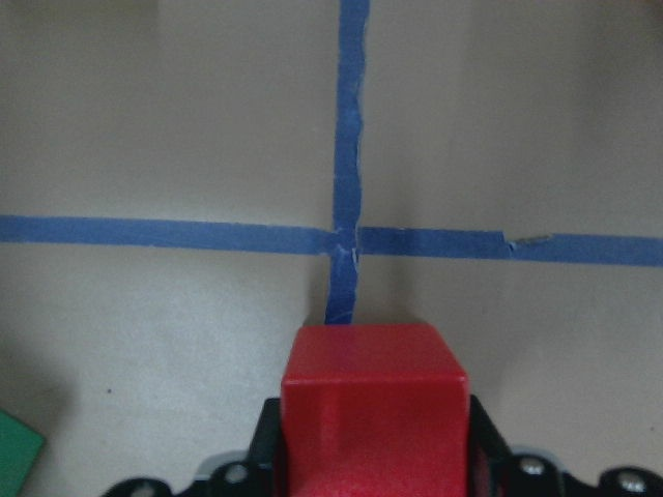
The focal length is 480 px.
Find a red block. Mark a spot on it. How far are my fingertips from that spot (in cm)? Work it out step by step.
Where the fingertips would meet: at (369, 425), depth ≈ 16.0 cm
Red block: at (376, 393), depth ≈ 12.8 cm
Forward = object depth − fingertip depth = 12.8 − 16.0 = -3.2 cm
Right of the fingertips ≈ 0.0 cm
Down from the fingertips ≈ -2.0 cm
Distance = √(forward² + right² + down²) = √((-3.2)² + 0.0² + (-2.0)²) = 3.8 cm
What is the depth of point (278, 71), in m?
0.163
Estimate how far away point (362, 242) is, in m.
0.169
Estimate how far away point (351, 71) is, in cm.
16.2
